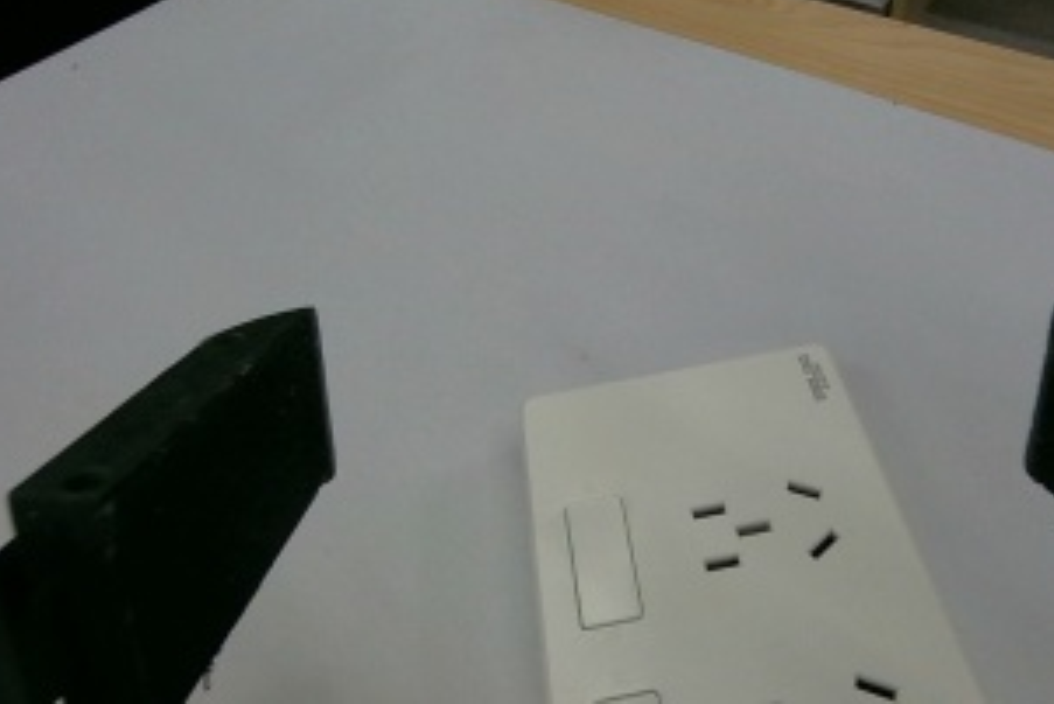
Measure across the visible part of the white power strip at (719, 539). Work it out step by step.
Real span ~ 8.4 cm
Opposite edges: (535, 556), (902, 524)
Span in pixels = sqrt((902 - 535)**2 + (556 - 524)**2) = 368 px
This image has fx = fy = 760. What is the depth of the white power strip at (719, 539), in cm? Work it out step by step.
Distance from the camera = focal length * real span / span in pixels = 760 * 8.4 / 368 = 17.3 cm
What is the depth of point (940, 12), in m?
1.473
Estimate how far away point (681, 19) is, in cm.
41.5
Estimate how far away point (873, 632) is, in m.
0.157
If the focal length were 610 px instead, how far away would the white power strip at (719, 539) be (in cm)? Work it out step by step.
Distance from the camera = focal length * real span / span in pixels = 610 * 8.4 / 368 = 13.9 cm
